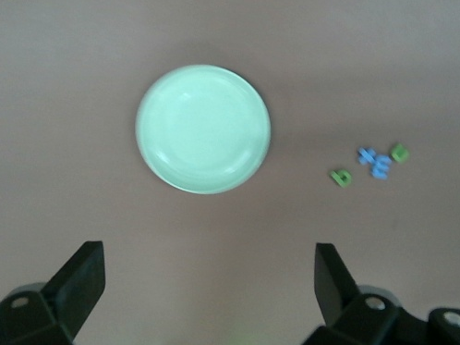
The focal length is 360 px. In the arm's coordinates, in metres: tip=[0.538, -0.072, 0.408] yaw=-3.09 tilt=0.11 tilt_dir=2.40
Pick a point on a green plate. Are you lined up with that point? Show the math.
Green plate: at (203, 121)
Where the gripper would land: (205, 125)
Error right in the image ≈ -0.004 m
Error up in the image ≈ 0.006 m
Image right, in the arm's axes = (cos(yaw), sin(yaw)) = (cos(-3.09), sin(-3.09)) = (-0.999, -0.052)
Image up, in the arm's axes = (-sin(yaw), cos(yaw)) = (0.052, -0.999)
Move = error right * image right + error up * image up = -0.004 * (-0.999, -0.052) + 0.006 * (0.052, -0.999) = (0.004, -0.006) m
New position = tip + move = (0.538, -0.072) + (0.004, -0.006) = (0.542, -0.078) m
Length of the move = sqrt(0.004^2 + (-0.006)^2) = 0.007 m
Lined up (within 0.02 m)? 0.007 < 0.02, so yes
